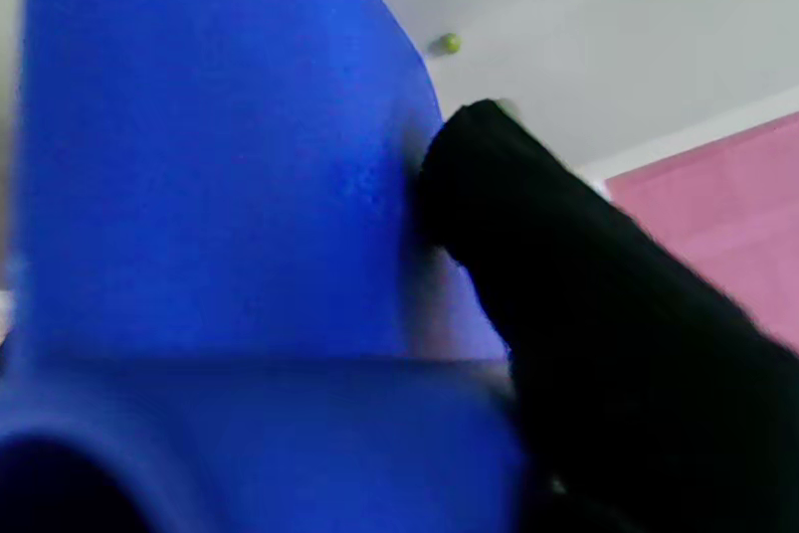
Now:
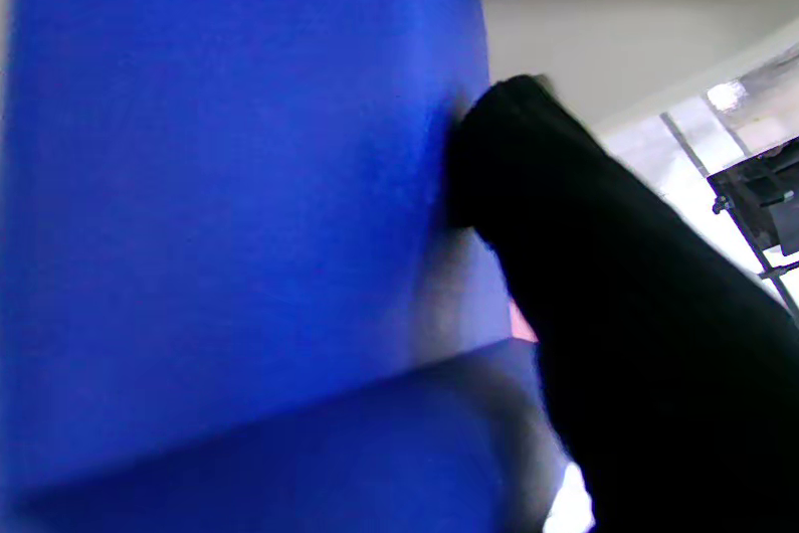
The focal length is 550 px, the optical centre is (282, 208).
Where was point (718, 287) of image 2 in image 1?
on the gripper
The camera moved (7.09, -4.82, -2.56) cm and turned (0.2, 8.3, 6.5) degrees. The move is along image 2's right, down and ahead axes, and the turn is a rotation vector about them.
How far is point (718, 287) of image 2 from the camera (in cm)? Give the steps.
Match in image 1: it moves with the camera, so can't triangulate
Estimated depth ≈ 6.0 cm
